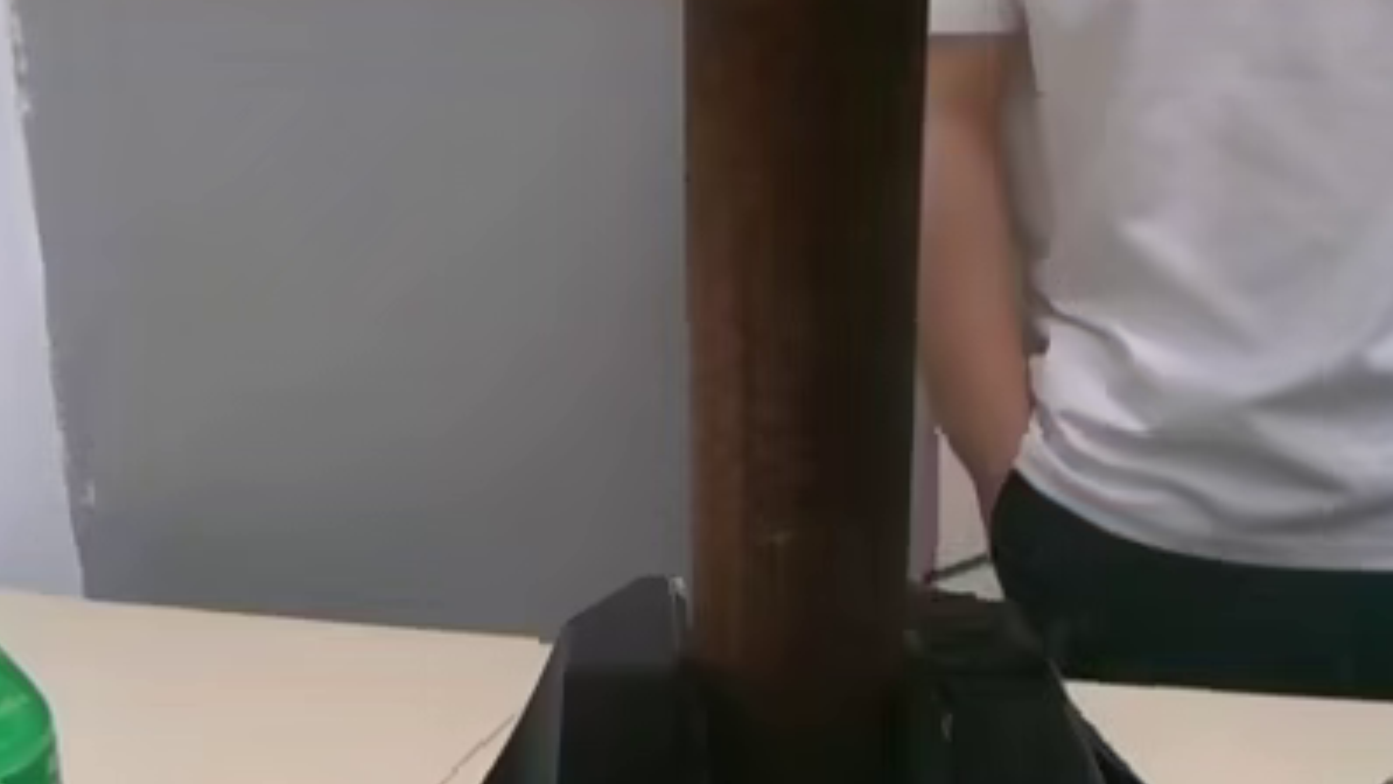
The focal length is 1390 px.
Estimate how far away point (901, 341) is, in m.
0.076
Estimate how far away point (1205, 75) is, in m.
0.701
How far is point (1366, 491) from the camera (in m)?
0.730
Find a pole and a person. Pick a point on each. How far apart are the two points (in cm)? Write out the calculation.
Pole: pixel (799, 355), depth ≈ 7.4 cm
Person: pixel (1317, 246), depth ≈ 70.7 cm
Gap in the image plane ≈ 35.8 cm
Depth gap = 70.7 − 7.4 = 63.3 cm
Total distance = √(gap in the image plane² + depth gap²) = √(35.8² + 63.3²) = 72.7 cm
